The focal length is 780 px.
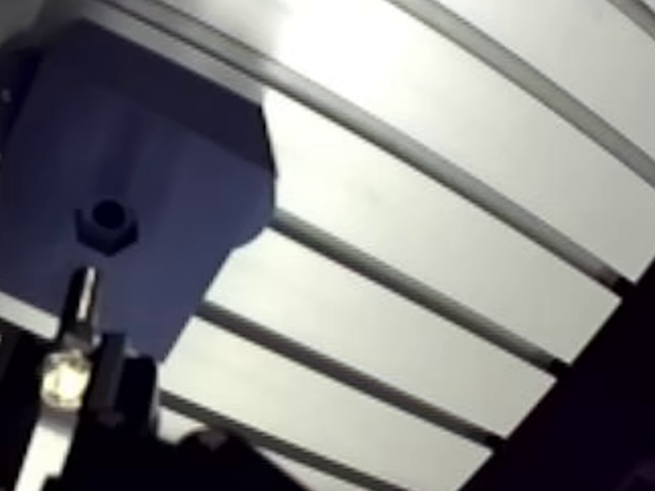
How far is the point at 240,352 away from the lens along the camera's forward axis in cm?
33.1

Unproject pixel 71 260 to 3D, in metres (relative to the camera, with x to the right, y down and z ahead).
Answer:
(-0.077, 0.004, 0.226)

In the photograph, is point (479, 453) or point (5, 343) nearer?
point (5, 343)

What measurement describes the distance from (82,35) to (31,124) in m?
0.050

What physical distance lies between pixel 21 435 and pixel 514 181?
0.225m

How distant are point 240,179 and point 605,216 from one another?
179 millimetres

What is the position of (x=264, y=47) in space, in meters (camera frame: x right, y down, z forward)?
(-0.021, -0.071, 0.274)

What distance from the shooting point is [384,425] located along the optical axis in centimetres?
35.9

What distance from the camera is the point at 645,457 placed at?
177.4cm

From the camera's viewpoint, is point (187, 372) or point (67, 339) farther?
point (187, 372)

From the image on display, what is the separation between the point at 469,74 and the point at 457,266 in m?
0.082

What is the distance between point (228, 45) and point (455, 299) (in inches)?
5.62

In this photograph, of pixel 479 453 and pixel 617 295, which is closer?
pixel 617 295

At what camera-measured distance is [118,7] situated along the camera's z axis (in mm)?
263

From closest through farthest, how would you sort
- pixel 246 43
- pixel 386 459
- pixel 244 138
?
1. pixel 244 138
2. pixel 246 43
3. pixel 386 459

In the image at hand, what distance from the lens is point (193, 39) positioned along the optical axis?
275mm

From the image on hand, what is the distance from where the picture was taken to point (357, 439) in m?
0.362

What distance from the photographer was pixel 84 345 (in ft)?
0.568

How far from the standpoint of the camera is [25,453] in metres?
0.149

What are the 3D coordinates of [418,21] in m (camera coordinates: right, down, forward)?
(0.035, -0.082, 0.278)

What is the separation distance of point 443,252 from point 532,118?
67 millimetres

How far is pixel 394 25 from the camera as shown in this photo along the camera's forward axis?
0.277 metres

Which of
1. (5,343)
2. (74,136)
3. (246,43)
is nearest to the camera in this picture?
(5,343)
